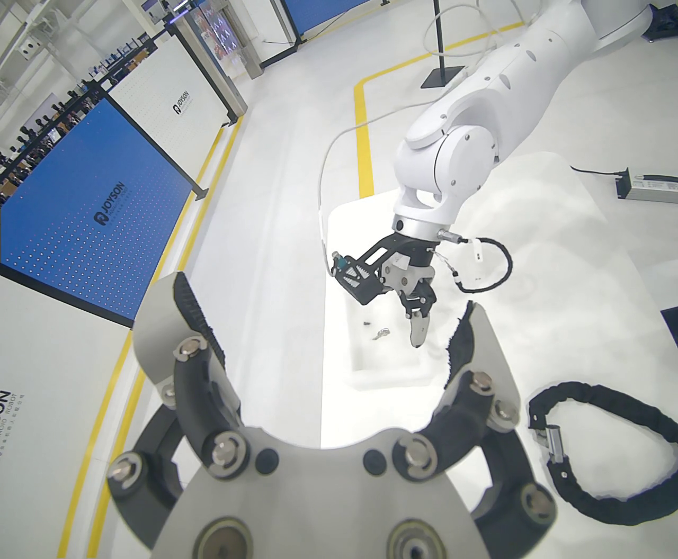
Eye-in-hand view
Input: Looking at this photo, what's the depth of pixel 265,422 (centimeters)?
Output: 118.0cm
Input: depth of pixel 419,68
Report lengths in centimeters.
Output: 220.3cm
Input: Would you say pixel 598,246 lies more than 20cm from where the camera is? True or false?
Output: true
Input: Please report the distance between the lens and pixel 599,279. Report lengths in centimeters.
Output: 41.9cm
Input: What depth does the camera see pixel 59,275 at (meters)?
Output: 1.438m
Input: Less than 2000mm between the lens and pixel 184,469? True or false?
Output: true
